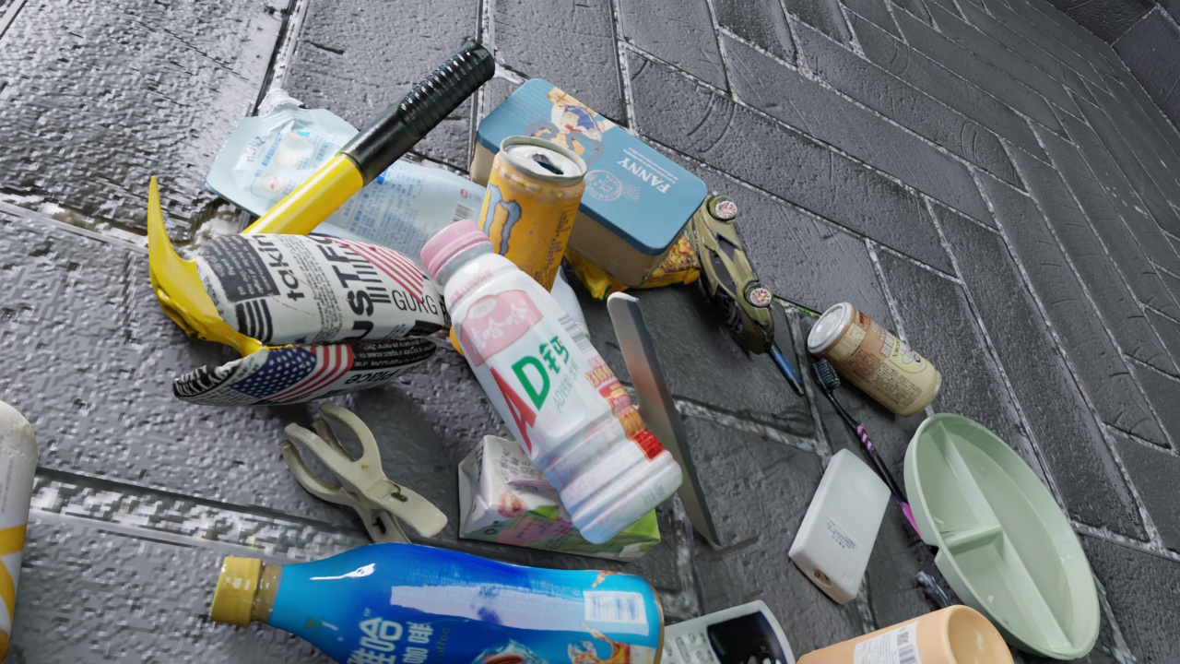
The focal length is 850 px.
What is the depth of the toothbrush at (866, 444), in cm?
74.7
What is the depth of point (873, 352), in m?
0.765
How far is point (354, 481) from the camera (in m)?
0.446
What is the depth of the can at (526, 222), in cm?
54.6
